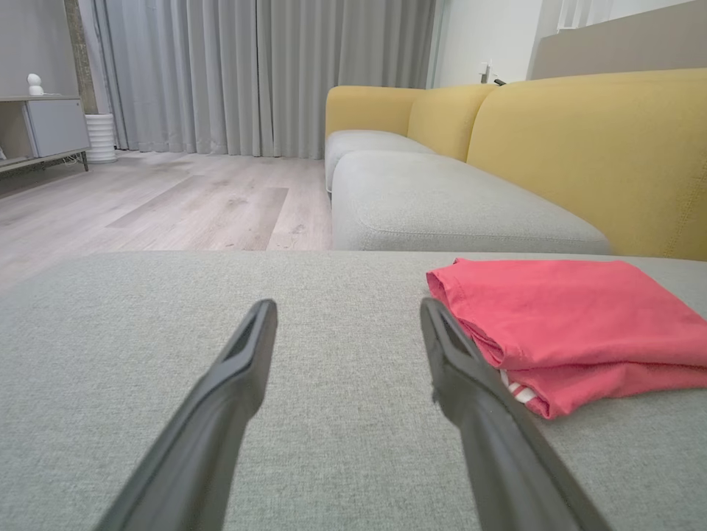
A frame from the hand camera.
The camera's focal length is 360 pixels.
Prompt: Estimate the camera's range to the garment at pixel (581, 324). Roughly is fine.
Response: 27 centimeters

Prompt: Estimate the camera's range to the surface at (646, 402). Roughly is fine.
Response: 23 centimeters

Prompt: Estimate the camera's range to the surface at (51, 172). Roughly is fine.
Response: 236 centimeters

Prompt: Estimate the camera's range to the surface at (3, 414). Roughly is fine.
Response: 19 centimeters

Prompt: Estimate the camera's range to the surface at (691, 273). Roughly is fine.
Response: 47 centimeters

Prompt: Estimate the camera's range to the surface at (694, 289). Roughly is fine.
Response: 42 centimeters

